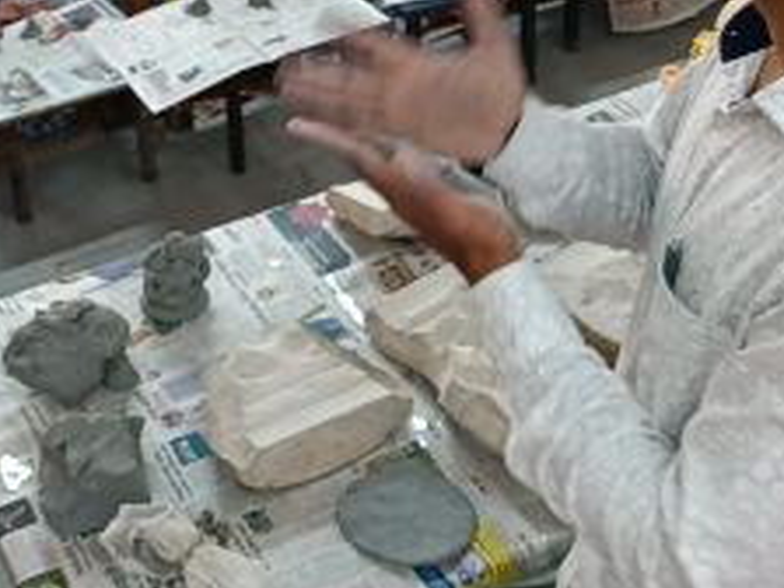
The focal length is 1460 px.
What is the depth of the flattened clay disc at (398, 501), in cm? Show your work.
Opposite edges: (368, 465), (458, 558)
Actual size: about 19.1 cm
Apparent size = sqrt((458 - 368)^2 + (558 - 465)^2) = 129 px
Distance = focal length * actual size / apparent size = 1460 * 19.1 / 129 = 216.2 cm
